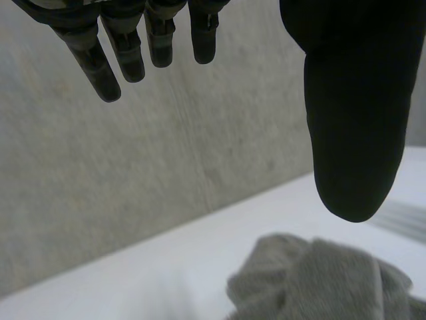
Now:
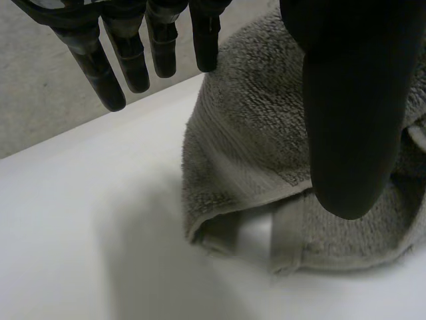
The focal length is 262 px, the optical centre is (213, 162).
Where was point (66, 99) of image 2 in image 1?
[139, 217]
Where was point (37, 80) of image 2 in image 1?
[120, 203]
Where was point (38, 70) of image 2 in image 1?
[123, 196]
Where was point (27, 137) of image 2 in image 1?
[103, 248]
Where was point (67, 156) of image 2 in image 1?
[133, 281]
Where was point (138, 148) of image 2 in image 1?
[193, 291]
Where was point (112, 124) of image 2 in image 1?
[172, 247]
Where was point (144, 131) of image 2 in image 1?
[200, 268]
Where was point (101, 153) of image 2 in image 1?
[161, 287]
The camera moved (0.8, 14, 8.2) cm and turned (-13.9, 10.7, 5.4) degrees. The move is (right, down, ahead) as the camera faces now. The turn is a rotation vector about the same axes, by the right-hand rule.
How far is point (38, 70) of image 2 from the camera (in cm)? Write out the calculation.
Same point in image 1: (123, 196)
Lens distortion: small
Without the rotation = (123, 196) rotated by (13.9, -10.7, -5.4) degrees = (65, 144)
Shift in y = 144 - 70 = 74 px
Pixels from centre = 144 - 162 = -18 px
Depth = (focal length * move down - pixels from centre * move ahead) / shift = (262 * 14 - (-18) * 8.2) / 74 = (3668 - (-147.6)) / 74 = 3815.6 / 74 = 51.6 cm
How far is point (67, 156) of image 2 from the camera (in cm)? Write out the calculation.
Same point in image 1: (133, 281)
Lens distortion: small
Without the rotation = (133, 281) rotated by (13.9, -10.7, -5.4) degrees = (94, 225)
Shift in y = 225 - 156 = 69 px
Pixels from centre = 225 - 162 = 63 px
Depth = (focal length * move down - pixels from centre * move ahead) / shift = (262 * 14 - 63 * 8.2) / 69 = (3668 - 516.6) / 69 = 3151.4 / 69 = 45.7 cm
